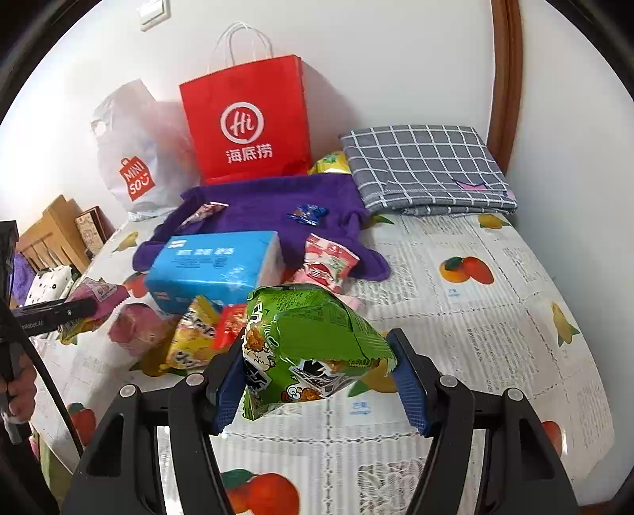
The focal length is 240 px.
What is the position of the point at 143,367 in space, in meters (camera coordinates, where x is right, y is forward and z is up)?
(-0.202, 0.204, -0.111)

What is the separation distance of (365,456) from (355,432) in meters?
0.023

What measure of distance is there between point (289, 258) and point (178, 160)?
14.24 inches

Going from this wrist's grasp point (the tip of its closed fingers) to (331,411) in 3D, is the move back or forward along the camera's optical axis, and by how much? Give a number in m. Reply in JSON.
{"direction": "forward", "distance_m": 0.048}

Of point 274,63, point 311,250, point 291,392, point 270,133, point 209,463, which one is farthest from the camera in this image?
point 270,133

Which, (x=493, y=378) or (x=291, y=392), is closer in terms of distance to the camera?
(x=291, y=392)

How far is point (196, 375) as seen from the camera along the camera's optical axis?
0.240ft

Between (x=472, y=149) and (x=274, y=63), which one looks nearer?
(x=274, y=63)

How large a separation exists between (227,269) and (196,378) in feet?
0.552

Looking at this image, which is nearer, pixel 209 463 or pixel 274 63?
pixel 209 463

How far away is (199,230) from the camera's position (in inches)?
15.47

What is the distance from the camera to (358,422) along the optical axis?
6.62 inches

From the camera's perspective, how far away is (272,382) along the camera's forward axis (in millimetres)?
88

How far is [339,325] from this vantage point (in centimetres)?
9.4

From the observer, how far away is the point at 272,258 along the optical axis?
10.16 inches

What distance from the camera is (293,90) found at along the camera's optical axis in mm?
337

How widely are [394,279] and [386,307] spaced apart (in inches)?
1.74

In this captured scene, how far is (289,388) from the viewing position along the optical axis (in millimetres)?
87

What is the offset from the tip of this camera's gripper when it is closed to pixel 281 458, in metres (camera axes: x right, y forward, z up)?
(-0.034, 0.019, -0.114)

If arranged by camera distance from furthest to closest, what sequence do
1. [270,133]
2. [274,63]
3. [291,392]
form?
[270,133], [274,63], [291,392]

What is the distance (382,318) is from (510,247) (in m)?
0.256

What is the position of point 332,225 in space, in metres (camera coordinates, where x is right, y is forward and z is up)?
(0.015, 0.360, 0.065)

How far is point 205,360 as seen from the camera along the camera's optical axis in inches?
7.59

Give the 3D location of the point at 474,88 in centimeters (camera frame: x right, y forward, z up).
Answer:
(35.8, 37.1, 42.4)

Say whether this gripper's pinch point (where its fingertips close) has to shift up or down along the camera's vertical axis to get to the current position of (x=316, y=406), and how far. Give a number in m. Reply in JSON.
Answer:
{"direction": "down", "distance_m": 0.077}

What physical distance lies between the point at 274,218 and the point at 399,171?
0.243m

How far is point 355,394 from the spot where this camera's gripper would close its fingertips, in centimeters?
9.4
